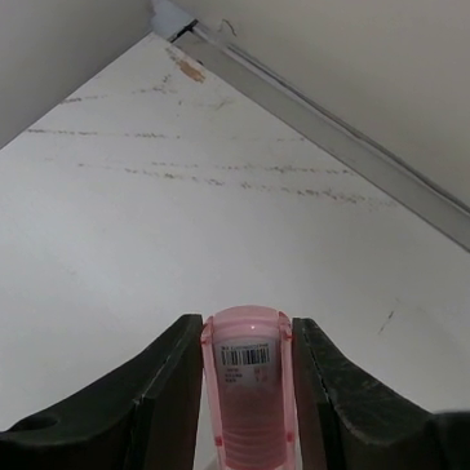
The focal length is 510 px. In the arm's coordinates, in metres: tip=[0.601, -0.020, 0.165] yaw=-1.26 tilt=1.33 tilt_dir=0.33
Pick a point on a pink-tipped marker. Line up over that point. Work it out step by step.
Pink-tipped marker: pixel (247, 338)
Going straight down, the gripper lands at: (247, 326)
Offset right in the picture ≈ 0.002 m
Offset up in the picture ≈ -0.008 m
Picture right, in the arm's axes = (cos(yaw), sin(yaw)) = (cos(-1.26), sin(-1.26)) = (0.306, -0.952)
Picture up, in the arm's axes = (-sin(yaw), cos(yaw)) = (0.952, 0.306)
Move = offset right × picture right + offset up × picture up = 0.002 × (0.306, -0.952) + (-0.008) × (0.952, 0.306) = (-0.007, -0.004) m
Target = tip + move = (0.601, -0.020) + (-0.007, -0.004) = (0.594, -0.024) m
Distance to move = √((-0.007)² + (-0.004)²) = 0.008 m
Lined up before moving (within 0.02 m)? 0.008 < 0.02, so yes
